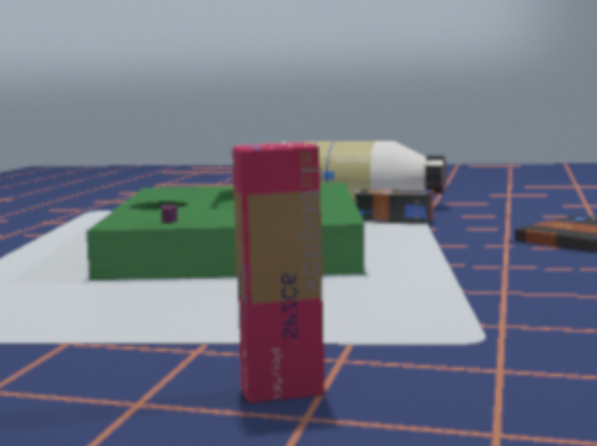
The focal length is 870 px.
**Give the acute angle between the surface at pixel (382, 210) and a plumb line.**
~0°

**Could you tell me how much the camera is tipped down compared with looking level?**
~10°

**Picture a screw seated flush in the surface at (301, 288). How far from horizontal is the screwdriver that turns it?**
~0°

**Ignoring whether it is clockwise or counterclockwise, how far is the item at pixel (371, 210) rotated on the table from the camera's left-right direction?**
~20°

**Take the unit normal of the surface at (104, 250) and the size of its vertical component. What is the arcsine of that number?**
~0°

